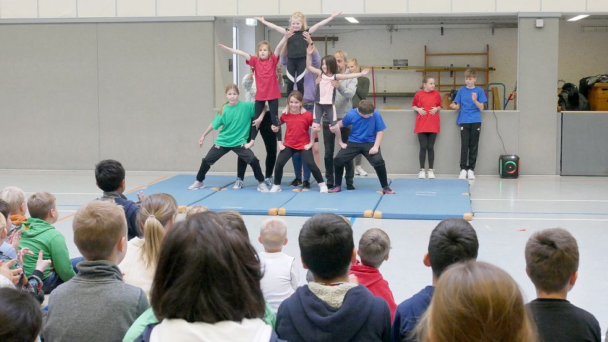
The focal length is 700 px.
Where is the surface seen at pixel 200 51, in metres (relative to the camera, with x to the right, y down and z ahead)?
(-1.75, -2.04, 11.93)

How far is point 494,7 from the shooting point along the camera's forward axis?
11.3 metres

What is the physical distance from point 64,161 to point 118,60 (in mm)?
2057

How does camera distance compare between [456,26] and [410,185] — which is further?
[456,26]

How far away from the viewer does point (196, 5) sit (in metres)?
11.8

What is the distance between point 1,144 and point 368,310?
11.5 meters

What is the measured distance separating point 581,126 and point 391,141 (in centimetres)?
307

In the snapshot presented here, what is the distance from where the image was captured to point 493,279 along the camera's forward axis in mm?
1663

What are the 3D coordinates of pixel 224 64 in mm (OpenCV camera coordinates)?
(-1371, -1838, 12078)

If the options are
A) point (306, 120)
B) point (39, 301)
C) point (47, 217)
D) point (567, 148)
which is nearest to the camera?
point (39, 301)

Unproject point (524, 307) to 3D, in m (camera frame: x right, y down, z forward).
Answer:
(0.52, 0.32, 1.68)

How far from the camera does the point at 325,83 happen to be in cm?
968

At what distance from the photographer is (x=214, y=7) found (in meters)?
11.8

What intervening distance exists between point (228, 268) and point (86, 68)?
11.2m

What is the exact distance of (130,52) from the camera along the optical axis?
12.1m

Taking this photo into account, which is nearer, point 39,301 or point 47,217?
point 39,301

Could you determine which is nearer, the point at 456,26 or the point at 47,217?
the point at 47,217

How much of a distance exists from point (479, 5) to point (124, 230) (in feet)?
31.1

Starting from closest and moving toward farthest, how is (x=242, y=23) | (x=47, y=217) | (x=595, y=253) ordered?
(x=47, y=217)
(x=595, y=253)
(x=242, y=23)

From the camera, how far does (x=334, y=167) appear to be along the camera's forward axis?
32.9ft

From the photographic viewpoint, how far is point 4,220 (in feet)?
12.3

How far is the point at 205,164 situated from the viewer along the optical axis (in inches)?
391

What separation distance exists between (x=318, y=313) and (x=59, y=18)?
10.9 m
